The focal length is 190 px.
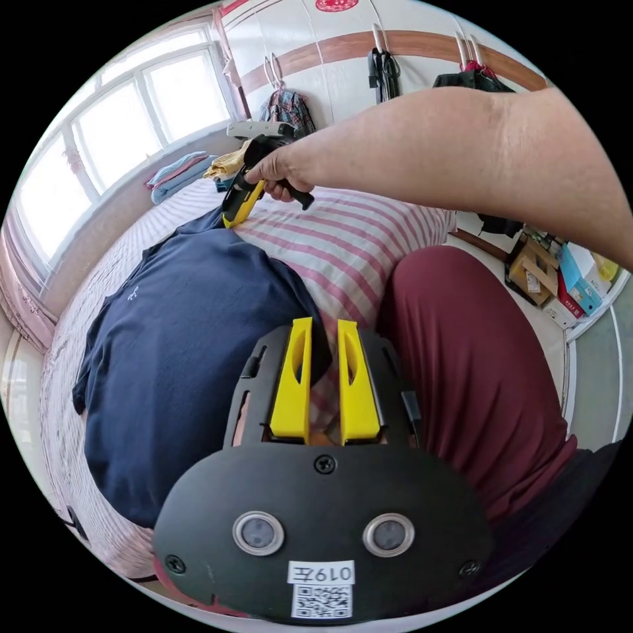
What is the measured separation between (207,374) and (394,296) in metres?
0.215

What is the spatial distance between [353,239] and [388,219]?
0.260ft

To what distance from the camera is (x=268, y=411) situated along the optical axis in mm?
67

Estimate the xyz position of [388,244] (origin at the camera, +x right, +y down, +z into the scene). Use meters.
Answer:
(0.094, -0.107, 0.233)

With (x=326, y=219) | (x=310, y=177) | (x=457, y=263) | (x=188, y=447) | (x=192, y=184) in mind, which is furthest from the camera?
(x=192, y=184)

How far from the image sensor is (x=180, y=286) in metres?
0.241

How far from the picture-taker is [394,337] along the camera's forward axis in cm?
20.8

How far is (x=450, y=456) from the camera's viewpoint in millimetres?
127

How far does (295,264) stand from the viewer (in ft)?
0.727

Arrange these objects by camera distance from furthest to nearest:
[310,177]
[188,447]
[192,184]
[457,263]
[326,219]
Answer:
[192,184] > [326,219] > [310,177] > [457,263] > [188,447]

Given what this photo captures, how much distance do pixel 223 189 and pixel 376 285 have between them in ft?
2.137

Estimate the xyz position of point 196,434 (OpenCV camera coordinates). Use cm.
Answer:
(-11.7, 10.6, 13.4)

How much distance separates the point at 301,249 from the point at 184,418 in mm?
239

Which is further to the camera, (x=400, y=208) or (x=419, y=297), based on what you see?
(x=400, y=208)

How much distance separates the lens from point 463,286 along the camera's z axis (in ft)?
0.472

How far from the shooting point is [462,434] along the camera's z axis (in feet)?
0.393

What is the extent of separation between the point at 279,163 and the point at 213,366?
262mm

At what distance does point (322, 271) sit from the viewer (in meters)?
0.207

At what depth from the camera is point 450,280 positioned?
0.503 feet

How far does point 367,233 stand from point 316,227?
7.5 centimetres

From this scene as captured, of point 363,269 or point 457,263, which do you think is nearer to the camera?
point 457,263

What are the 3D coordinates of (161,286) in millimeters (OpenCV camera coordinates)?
(-286, -65, 261)
